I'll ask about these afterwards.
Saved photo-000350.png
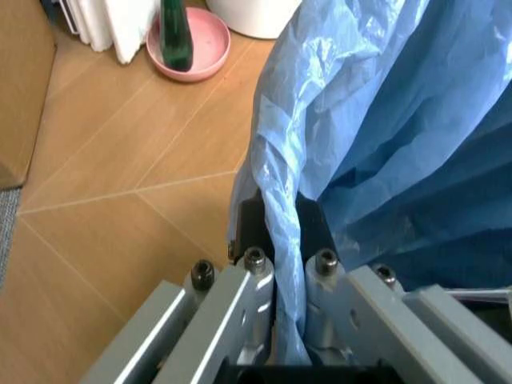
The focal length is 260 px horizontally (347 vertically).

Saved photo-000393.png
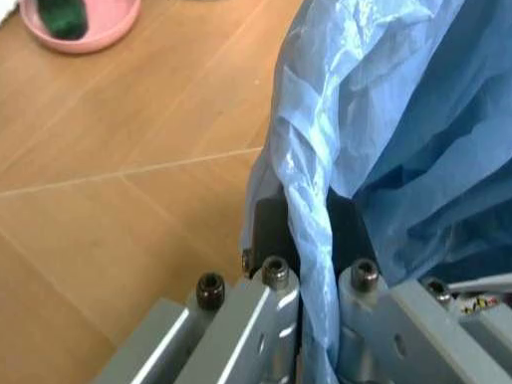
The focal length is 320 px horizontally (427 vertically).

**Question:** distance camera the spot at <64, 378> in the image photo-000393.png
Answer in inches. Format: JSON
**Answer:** {"result_in": 15.7}

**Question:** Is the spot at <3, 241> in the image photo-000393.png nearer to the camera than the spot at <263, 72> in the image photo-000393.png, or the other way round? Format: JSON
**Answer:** {"result": "spot at <3, 241> in the image photo-000393.png"}

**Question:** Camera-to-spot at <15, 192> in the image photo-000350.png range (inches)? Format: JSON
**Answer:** {"result_in": 18.3}

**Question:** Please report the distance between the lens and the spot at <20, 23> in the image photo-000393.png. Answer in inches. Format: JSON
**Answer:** {"result_in": 24.8}

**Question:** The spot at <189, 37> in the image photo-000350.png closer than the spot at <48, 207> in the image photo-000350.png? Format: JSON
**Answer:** {"result": false}

